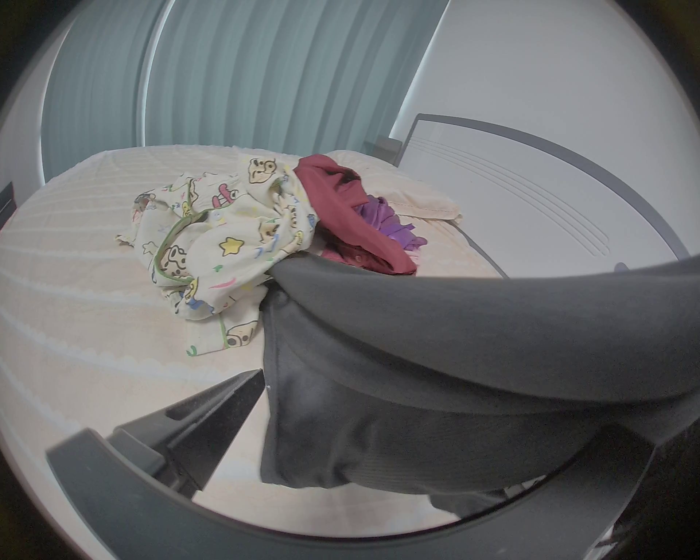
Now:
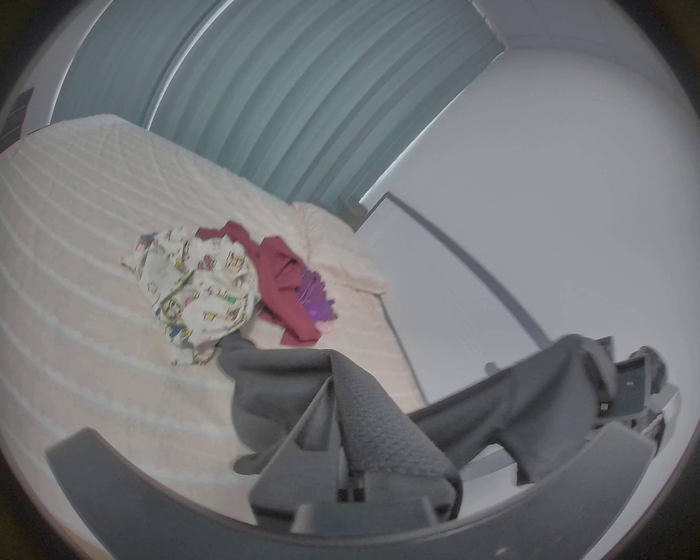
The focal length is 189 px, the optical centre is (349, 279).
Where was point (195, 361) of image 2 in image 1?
[229, 340]
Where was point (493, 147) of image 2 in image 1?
out of view
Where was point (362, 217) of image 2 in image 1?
[399, 150]
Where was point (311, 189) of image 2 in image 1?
[332, 140]
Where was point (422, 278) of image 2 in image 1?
[502, 183]
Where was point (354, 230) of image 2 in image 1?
[396, 165]
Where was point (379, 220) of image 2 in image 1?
[420, 145]
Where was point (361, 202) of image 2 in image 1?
[392, 137]
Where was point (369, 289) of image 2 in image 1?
[439, 216]
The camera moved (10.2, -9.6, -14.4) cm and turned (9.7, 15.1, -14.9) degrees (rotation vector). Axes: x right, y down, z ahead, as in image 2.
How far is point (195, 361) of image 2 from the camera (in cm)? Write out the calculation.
Match in image 1: (229, 340)
Lens distortion: too large to triangulate
Depth by eye ≈ 25.5 cm
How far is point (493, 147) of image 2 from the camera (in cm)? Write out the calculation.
Match in image 1: out of view, so can't triangulate
Depth by eye ≈ 70.8 cm
